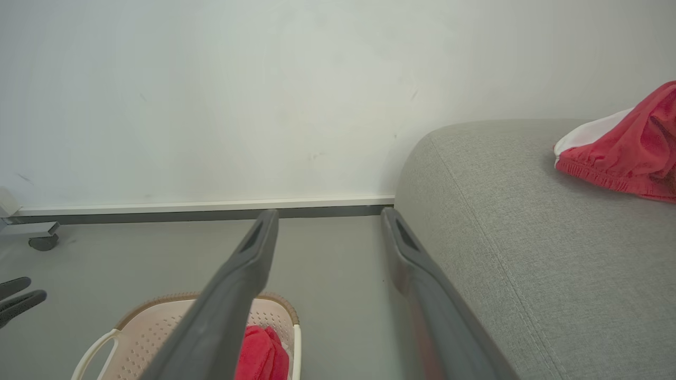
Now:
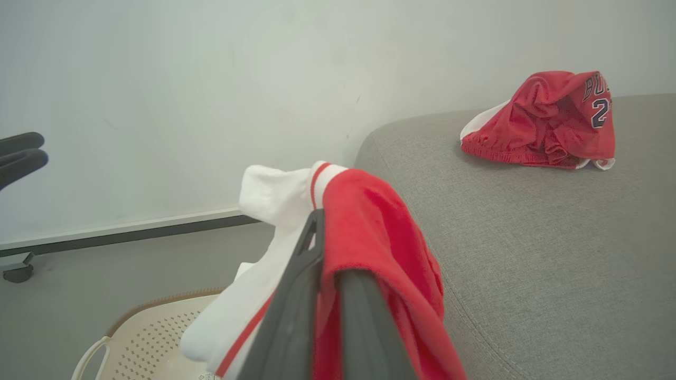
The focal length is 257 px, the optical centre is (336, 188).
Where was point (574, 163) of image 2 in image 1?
out of view
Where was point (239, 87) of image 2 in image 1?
[284, 69]
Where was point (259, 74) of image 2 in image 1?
[307, 56]
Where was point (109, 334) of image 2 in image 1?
[118, 327]
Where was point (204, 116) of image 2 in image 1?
[242, 99]
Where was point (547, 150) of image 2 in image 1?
[673, 181]
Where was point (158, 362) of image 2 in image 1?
hidden
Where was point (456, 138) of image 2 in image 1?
[543, 151]
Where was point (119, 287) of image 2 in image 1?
[138, 269]
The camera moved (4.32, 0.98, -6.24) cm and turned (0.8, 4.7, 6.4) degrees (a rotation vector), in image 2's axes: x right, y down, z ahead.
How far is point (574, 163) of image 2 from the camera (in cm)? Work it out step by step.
Match in image 1: out of view, so can't triangulate
Depth ≈ 30.5 cm
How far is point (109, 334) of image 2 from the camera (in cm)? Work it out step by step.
Match in image 1: (118, 327)
Lens distortion: too large to triangulate
Depth ≈ 40.1 cm
